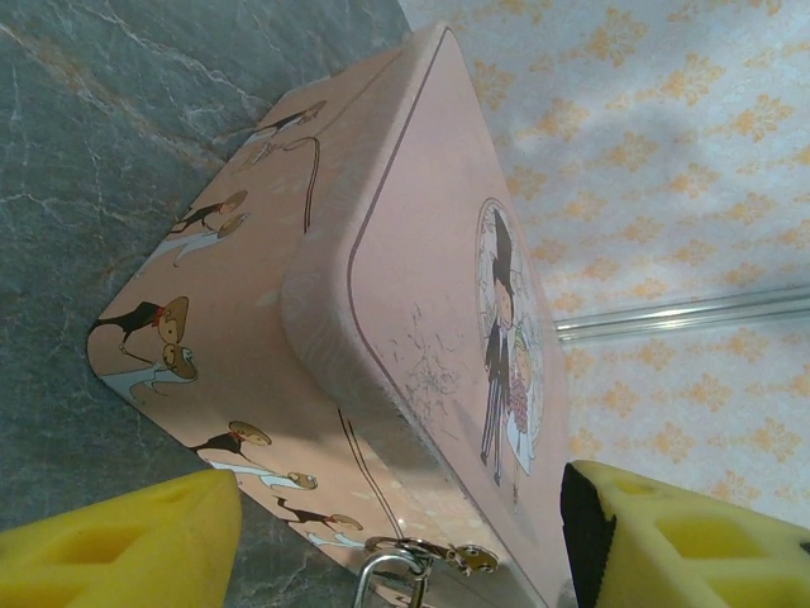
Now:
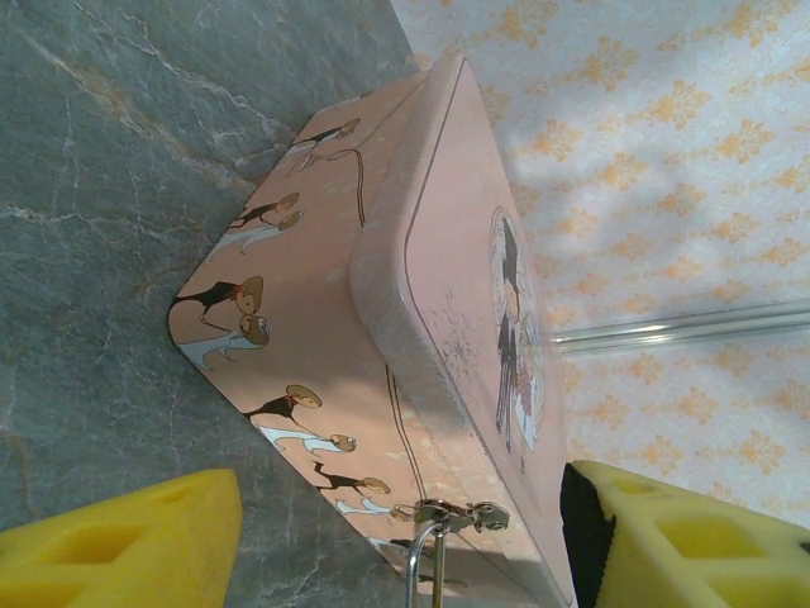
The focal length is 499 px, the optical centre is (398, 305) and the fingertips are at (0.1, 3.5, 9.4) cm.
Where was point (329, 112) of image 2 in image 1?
[297, 93]
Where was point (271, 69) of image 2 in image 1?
[252, 42]
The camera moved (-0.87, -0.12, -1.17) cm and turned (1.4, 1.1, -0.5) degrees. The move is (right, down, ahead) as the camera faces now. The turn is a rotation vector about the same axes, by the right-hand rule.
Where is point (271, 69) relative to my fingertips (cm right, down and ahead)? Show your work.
In image 1: (252, 42)
Lens distortion: small
Corrected for the turn = (252, 42) rotated by (-1.4, -1.1, 0.5) degrees = (246, 55)
Disparity in x = 246 - 271 = -25 px
Pixels from centre = 246 - 398 = -152 px
Depth = (focal length * move right - pixels from centre * move ahead) / disparity = (499 * (-0.87) - (-152) * (-1.17)) / (-25) = (-434.13 - 177.84) / (-25) = -611.97 / (-25) = 24.5 cm
Right of the camera = (x - centre x) * depth / focal length = (271 - 398) * 24.5 / 499 = -6.2 cm
Down from the camera = (y - centre y) * depth / focal length = (69 - 305) * 24.5 / 499 = -11.6 cm
Offset = (right, down, depth) - fingertips = (-6.2, -11.6, 24.5) - (0.1, 3.5, 9.4) = (-6.3, -15.1, 15.1) cm
Between the fingers? no
